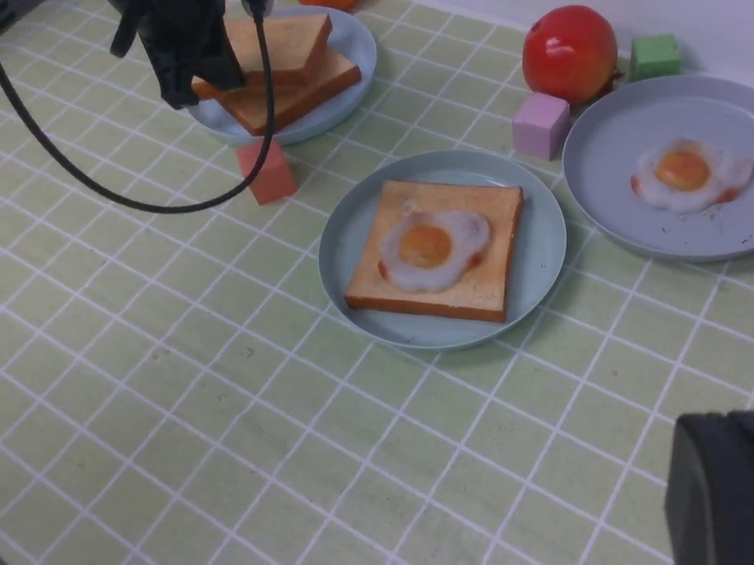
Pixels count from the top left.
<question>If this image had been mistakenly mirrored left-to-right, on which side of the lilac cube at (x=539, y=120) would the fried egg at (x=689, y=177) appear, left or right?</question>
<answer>left</answer>
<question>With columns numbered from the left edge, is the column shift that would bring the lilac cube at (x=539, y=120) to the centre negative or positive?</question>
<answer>negative</answer>
